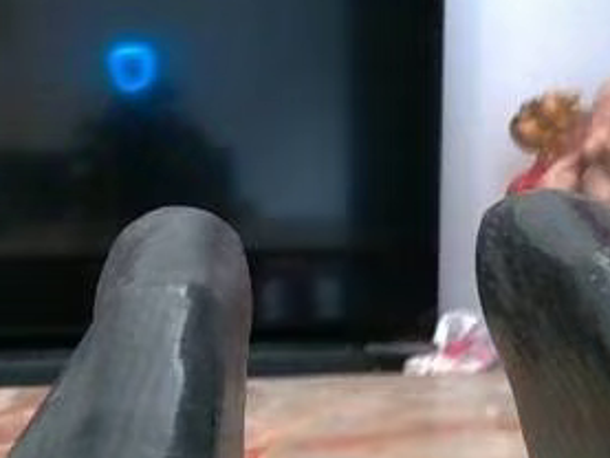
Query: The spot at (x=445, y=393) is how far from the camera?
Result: 817 mm.
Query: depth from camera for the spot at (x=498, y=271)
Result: 95 mm.
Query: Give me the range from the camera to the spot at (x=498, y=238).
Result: 95 mm.
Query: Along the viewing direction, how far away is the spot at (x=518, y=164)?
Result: 1463 mm.
